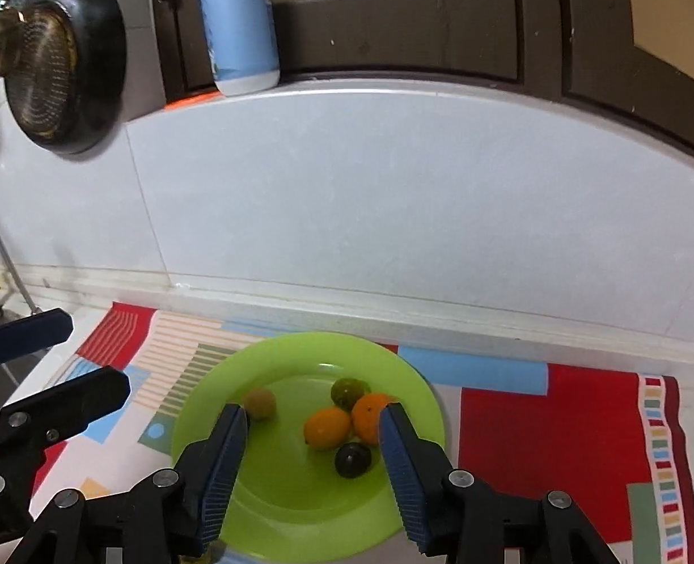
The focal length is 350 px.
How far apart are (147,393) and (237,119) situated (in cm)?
27.6

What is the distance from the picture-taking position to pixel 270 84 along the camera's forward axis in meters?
0.26

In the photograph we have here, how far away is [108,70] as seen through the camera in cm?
22.0

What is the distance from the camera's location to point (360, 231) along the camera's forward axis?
0.30 meters

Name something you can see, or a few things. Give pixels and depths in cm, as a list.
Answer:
- lime-green plate (285, 518): 20.0 cm
- colourful mat (551, 427): 25.6 cm

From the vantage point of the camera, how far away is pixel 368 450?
0.23 meters

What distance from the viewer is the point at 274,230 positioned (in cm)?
31.6

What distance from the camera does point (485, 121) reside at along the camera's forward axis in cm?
22.4

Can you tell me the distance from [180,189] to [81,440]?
10.70 inches

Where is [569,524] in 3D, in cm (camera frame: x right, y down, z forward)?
(5.3, 5.2, 5.3)

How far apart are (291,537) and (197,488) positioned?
0.548 ft

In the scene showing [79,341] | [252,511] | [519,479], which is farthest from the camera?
[79,341]

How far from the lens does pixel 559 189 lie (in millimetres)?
235

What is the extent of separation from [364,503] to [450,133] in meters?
0.27

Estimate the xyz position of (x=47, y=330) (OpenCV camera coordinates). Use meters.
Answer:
(-0.146, 0.020, 0.124)

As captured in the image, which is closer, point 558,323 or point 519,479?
point 519,479

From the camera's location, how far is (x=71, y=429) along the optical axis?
0.08 meters

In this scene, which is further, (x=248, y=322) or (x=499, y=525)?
(x=248, y=322)
